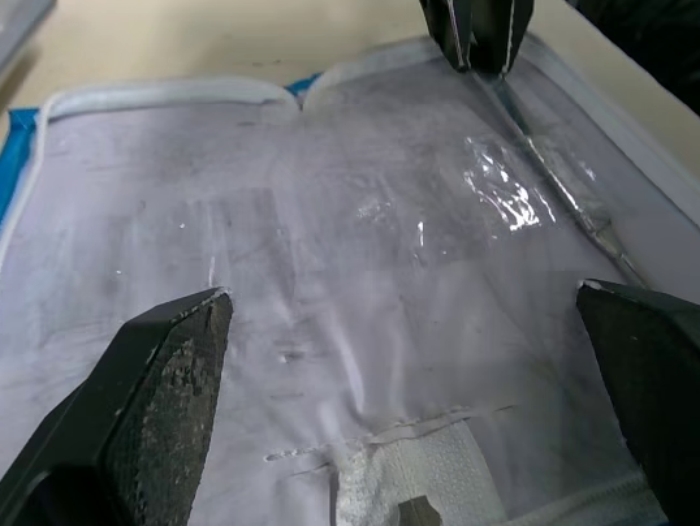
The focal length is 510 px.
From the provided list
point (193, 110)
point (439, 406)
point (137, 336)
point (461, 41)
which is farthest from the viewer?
point (193, 110)

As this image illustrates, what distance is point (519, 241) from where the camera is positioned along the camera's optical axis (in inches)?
4.52

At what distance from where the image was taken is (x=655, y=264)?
0.110 m

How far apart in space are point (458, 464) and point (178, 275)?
7.5 cm

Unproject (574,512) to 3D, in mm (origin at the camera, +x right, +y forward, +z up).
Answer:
(36, 82, -40)

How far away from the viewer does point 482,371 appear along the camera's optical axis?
0.100 metres

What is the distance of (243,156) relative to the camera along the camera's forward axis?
0.154 meters

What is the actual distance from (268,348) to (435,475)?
4.1 centimetres

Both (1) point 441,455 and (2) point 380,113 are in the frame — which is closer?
(1) point 441,455

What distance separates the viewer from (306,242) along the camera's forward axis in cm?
12.3

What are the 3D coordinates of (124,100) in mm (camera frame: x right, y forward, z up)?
(-79, 177, 57)

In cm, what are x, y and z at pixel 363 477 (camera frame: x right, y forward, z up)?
(0.2, 8.9, -3.7)

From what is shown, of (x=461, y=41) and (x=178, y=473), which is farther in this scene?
(x=461, y=41)

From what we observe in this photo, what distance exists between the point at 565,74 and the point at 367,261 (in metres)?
0.089

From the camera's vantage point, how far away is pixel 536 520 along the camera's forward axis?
8.2 centimetres

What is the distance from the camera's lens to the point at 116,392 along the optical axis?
6.2 cm

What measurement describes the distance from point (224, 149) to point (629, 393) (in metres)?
0.127

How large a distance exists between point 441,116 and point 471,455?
96 mm

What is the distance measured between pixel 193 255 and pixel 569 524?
0.096 metres

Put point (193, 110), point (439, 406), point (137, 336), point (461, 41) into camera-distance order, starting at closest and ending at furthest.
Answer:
point (137, 336)
point (439, 406)
point (461, 41)
point (193, 110)

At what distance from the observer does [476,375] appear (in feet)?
0.328

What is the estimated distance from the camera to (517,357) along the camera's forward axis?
0.102 m

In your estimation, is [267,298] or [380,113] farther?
[380,113]
